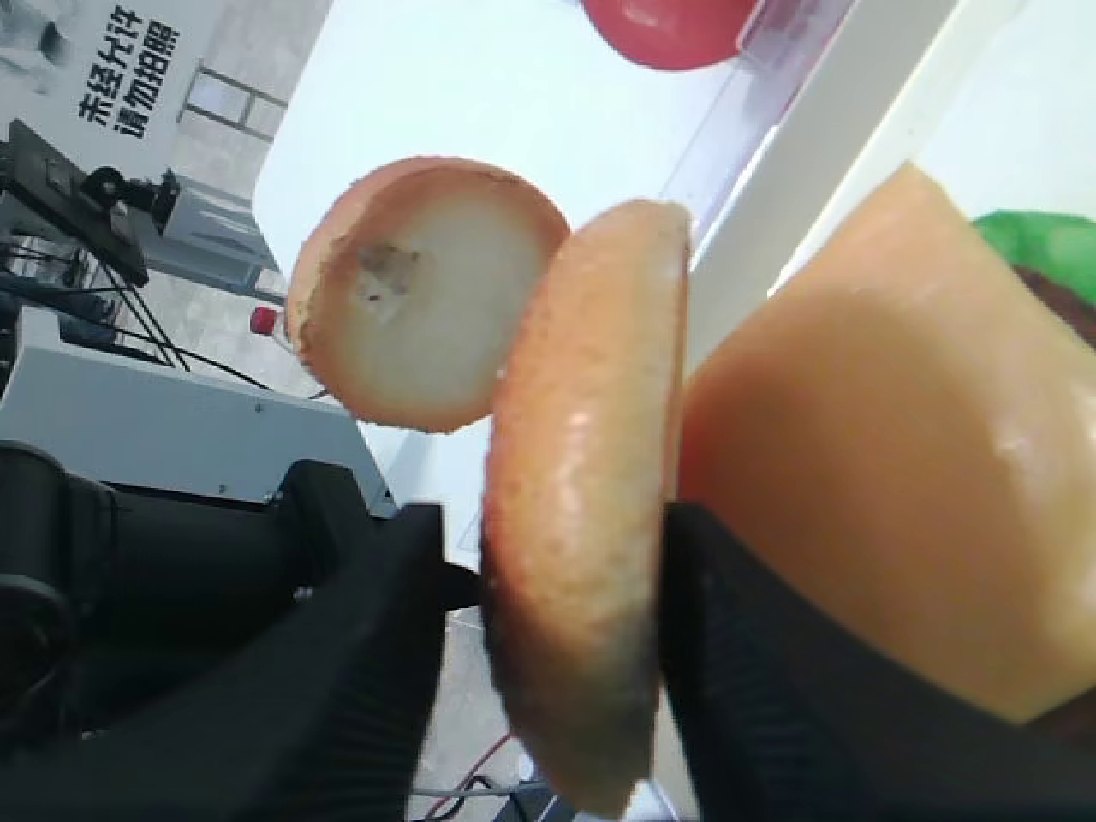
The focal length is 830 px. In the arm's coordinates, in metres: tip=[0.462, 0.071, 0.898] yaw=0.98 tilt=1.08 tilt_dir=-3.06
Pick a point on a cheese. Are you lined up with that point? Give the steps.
Cheese: at (891, 464)
Spot straight below the gripper: (769, 592)
Gap right in the picture ≈ 0.026 m
Gap up in the picture ≈ 0.019 m
Picture right, in the arm's axes = (cos(yaw), sin(yaw)) = (cos(0.98), sin(0.98)) = (0.557, 0.830)
Picture up, in the arm's axes = (-sin(yaw), cos(yaw)) = (-0.830, 0.557)
Move = gap right × picture right + gap up × picture up = 0.026 × (0.557, 0.830) + 0.019 × (-0.830, 0.557) = (-0.001, 0.032) m
Target = tip + move = (0.462, 0.071) + (-0.001, 0.032) = (0.461, 0.103) m
Length of the move = √((-0.001)² + 0.032²) = 0.032 m
Lined up (within 0.02 m)? 0.032 ≥ 0.02, so no
